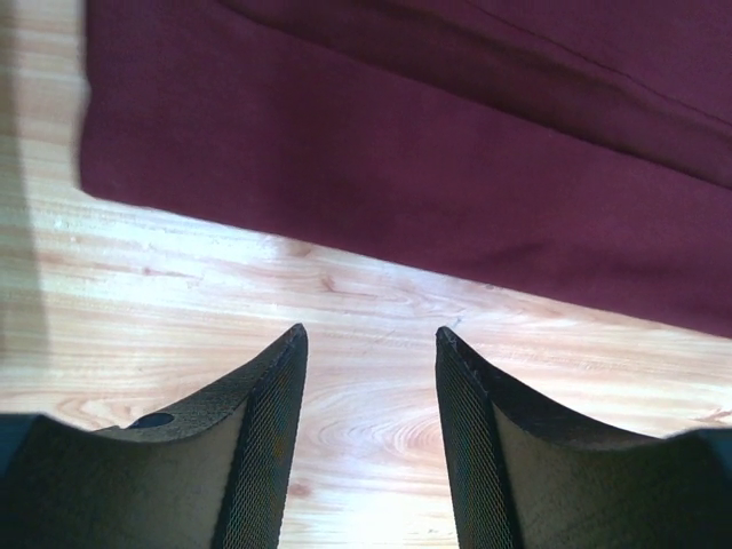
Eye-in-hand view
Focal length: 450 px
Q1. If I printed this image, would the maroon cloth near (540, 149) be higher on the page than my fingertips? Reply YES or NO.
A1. YES.

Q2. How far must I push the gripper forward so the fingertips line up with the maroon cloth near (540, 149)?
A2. Around 7.3 cm forward.

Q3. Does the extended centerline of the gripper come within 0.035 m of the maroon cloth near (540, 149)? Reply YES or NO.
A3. NO

